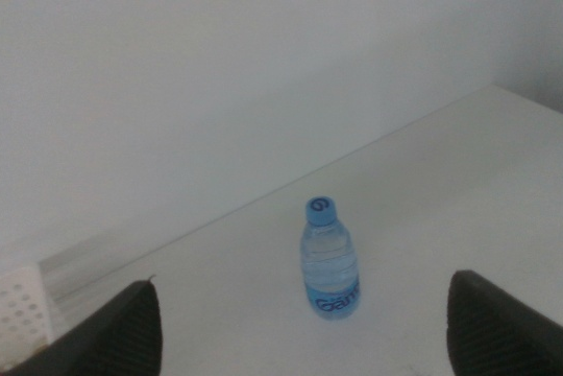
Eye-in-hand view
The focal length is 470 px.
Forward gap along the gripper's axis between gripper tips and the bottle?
roughly 32.9 cm
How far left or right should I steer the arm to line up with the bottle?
3.8 cm to the right
